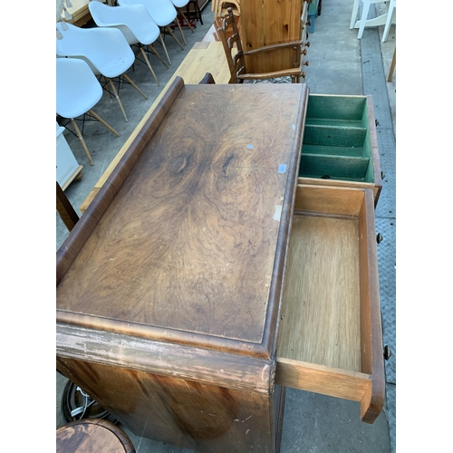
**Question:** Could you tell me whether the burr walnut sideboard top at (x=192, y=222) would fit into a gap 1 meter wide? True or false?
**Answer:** true

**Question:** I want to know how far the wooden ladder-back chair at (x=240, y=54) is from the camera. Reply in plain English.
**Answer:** About 2.80 meters.

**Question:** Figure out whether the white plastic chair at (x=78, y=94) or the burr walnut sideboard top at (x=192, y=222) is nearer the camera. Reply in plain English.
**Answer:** That would be the burr walnut sideboard top.

